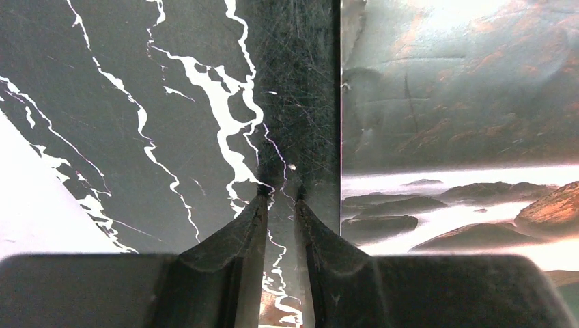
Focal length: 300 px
- Looking at this photo, what's the depth of pixel (422, 244)? Answer in meters. Leave out the unit.
= 0.160
- How far is pixel (214, 130) from where the picture was taken? Answer in meters. Leave out the unit.
= 0.120
- Quick one: pixel (93, 35) or pixel (26, 121), which is farther out from the camera?
= pixel (26, 121)
- How far does the camera sit from pixel (388, 115)? Answer in meters. Leave out the unit.
= 0.106
- Find the depth of pixel (261, 54). Answer in meters. Leave out the unit.
= 0.096
- If you stretched a string from pixel (93, 35) straight to pixel (388, 115), how long would it be? Answer in meters. Leave out the unit.
= 0.104
- what is distance of pixel (116, 14) to the camera
Answer in meters. Leave out the unit.
= 0.090
